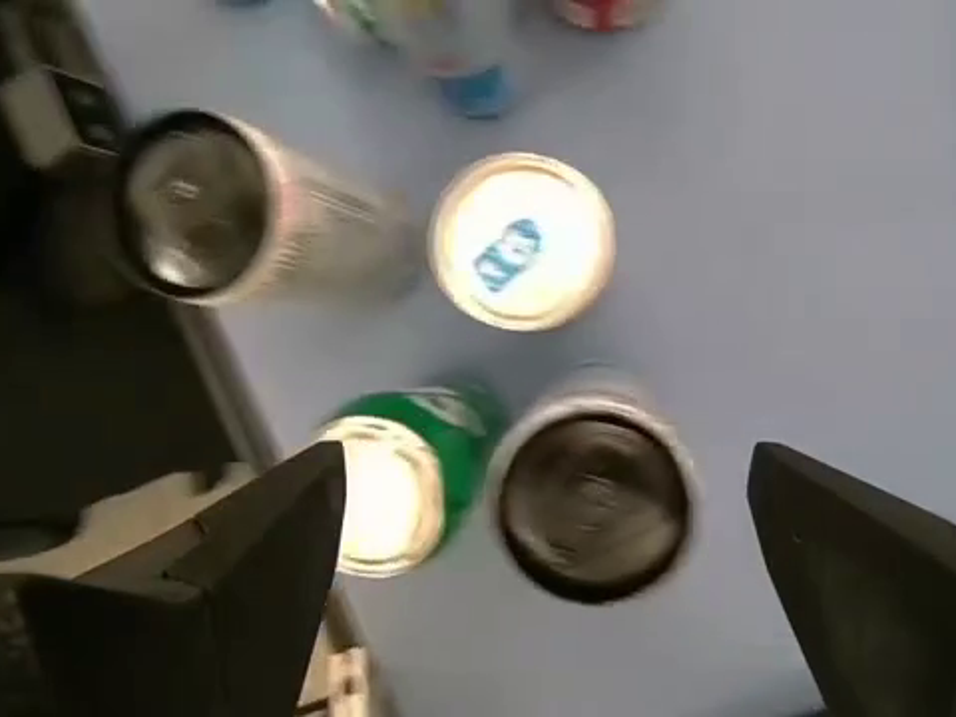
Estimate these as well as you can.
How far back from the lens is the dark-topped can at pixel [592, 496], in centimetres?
Roughly 17.3 centimetres from the viewpoint.
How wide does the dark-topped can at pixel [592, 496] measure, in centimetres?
Close to 5.5 centimetres.
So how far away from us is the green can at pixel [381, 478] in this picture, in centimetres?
Roughly 21.1 centimetres.
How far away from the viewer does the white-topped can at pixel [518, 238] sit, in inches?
Estimated at 7.6 inches.
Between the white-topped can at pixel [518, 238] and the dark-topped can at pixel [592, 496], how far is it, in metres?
About 0.078 metres, straight-line.
